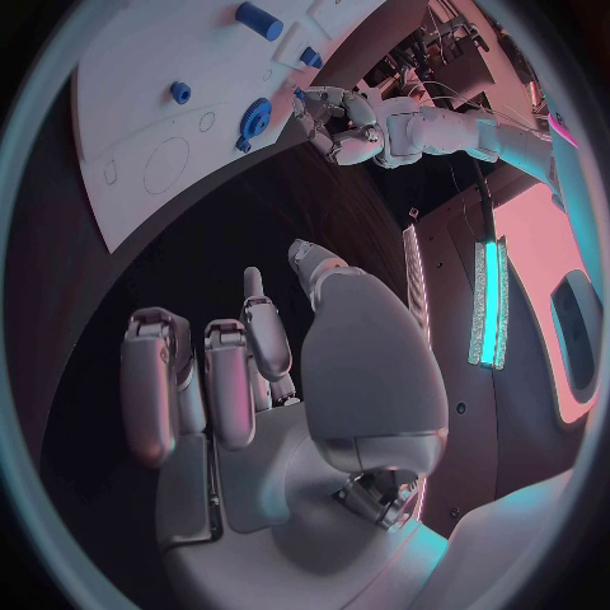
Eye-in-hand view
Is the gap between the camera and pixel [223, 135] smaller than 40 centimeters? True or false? true
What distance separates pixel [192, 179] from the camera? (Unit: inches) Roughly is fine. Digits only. 8
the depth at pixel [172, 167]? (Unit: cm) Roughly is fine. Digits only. 14
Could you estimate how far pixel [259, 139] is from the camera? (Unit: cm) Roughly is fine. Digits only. 28
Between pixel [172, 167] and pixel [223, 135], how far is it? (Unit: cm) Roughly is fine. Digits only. 8
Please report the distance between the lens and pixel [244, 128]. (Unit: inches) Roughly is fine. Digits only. 8
